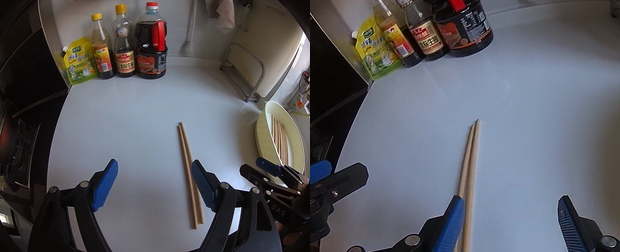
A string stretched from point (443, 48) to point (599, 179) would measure 41.1 cm.
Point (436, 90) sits 38.7 cm from the camera.
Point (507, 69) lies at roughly 34.0 cm from the camera.
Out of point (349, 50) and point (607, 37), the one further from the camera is point (349, 50).
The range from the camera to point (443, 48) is 45.3 cm.
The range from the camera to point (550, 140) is 22.7 cm.
